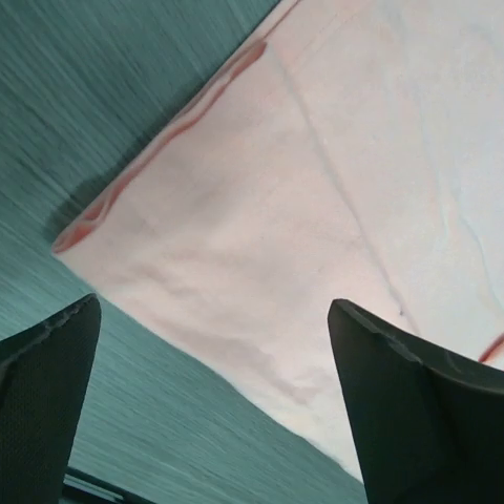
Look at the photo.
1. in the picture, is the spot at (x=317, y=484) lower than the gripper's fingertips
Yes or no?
Yes.
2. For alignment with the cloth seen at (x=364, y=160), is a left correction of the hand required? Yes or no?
no
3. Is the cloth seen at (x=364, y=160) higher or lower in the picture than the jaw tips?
The cloth seen at (x=364, y=160) is higher in the picture.
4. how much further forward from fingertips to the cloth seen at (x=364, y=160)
12.3 cm in the pointing direction.
